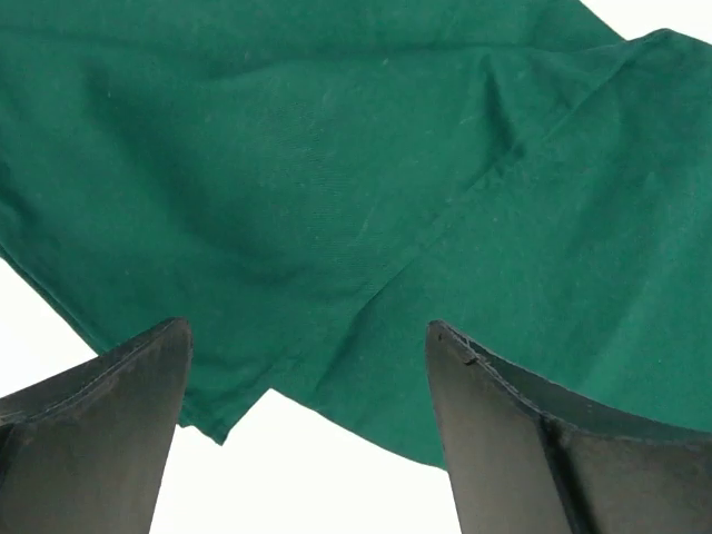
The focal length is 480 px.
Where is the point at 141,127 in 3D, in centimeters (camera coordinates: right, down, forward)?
(-10.8, -7.0, 23.4)

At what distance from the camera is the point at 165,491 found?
273 millimetres

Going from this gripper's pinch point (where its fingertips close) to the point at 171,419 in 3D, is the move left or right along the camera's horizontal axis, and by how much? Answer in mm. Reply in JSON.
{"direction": "left", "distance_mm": 34}

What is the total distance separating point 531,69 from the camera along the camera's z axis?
28.6cm

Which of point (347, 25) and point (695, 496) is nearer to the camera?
point (695, 496)

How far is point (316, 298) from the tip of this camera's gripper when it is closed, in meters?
0.132

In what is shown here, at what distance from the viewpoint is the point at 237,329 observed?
269 mm

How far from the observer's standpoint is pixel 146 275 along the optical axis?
24.6 cm

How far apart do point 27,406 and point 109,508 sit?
29 mm

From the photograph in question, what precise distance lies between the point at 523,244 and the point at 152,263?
0.212 m

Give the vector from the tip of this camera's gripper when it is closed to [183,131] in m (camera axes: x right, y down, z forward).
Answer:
(-0.073, -0.088, 0.092)

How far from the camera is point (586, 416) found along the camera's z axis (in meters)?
0.076

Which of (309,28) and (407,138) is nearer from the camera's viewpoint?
(309,28)

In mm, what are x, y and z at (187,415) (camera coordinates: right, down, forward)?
(-92, 81, 254)

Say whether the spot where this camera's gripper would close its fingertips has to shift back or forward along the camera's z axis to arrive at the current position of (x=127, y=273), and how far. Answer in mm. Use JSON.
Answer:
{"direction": "forward", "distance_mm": 94}

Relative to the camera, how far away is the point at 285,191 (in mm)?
263

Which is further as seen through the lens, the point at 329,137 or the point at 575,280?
the point at 575,280

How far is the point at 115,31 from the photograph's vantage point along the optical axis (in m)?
0.224

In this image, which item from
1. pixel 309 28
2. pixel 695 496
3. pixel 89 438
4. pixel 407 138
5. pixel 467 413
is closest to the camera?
pixel 695 496

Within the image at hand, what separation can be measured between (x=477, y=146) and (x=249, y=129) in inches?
5.30

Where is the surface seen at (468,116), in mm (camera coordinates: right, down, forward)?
(65, -88, 286)

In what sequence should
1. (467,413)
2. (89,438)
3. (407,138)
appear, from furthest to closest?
1. (407,138)
2. (467,413)
3. (89,438)

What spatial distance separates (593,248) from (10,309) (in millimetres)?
323

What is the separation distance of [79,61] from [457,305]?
0.794 feet

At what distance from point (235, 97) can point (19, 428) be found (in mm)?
215

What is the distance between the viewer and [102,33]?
0.223 meters

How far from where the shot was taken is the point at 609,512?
2.27 inches
